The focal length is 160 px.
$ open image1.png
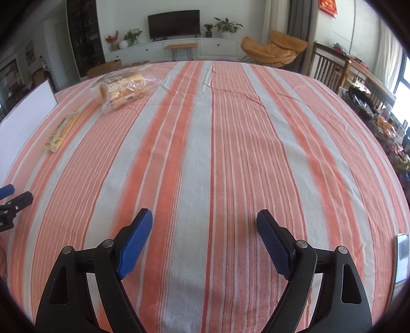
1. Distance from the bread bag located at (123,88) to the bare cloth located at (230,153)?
0.186 metres
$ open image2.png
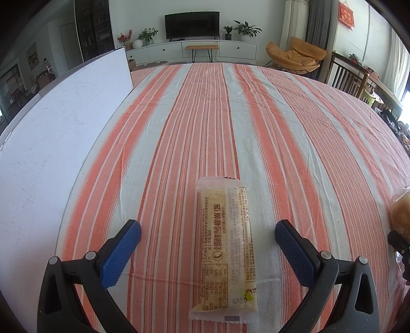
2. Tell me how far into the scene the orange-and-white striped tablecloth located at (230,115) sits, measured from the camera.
0.196 metres
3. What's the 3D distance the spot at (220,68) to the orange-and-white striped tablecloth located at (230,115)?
0.235 metres
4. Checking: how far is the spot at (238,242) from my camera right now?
0.091 metres
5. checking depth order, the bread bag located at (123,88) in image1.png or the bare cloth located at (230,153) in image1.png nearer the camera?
The bare cloth
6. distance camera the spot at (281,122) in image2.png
0.190 metres
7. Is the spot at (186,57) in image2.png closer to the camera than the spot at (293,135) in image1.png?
No
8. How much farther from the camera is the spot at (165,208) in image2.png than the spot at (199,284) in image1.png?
0.036 metres
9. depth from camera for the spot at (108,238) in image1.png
0.103 metres
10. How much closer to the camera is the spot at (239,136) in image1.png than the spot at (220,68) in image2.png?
0.159 metres
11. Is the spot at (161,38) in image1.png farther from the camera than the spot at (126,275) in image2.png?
Yes
